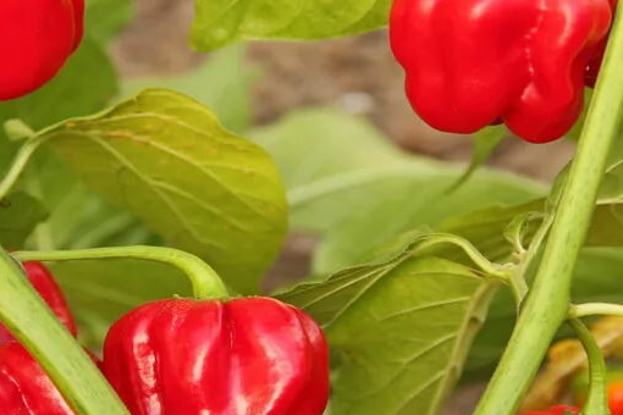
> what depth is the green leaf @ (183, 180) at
43.1 centimeters
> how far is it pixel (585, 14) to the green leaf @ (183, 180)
9.6 centimeters
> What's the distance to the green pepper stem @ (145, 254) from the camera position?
38.4 centimeters
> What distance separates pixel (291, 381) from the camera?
38.4 centimeters
